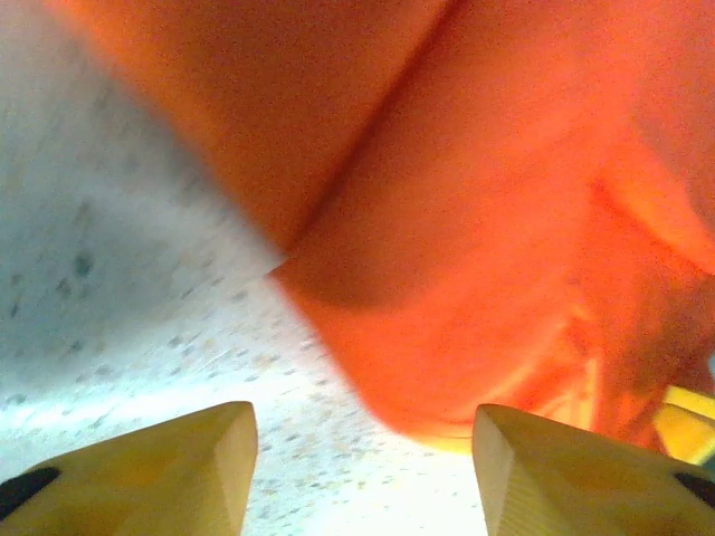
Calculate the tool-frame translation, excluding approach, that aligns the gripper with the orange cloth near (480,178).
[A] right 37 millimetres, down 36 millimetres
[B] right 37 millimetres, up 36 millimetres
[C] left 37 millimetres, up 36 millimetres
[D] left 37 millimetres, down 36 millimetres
[B]
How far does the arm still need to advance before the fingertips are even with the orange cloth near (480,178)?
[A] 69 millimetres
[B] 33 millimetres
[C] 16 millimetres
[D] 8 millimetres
[A]
